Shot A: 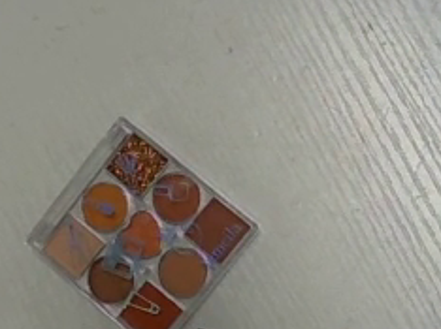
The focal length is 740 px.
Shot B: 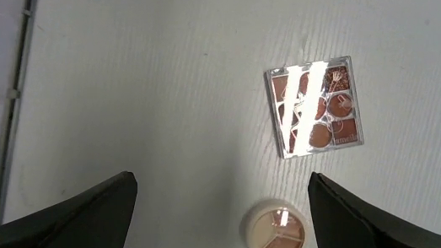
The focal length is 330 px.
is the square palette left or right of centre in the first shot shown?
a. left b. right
a.
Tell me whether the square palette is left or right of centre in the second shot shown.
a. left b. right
b.
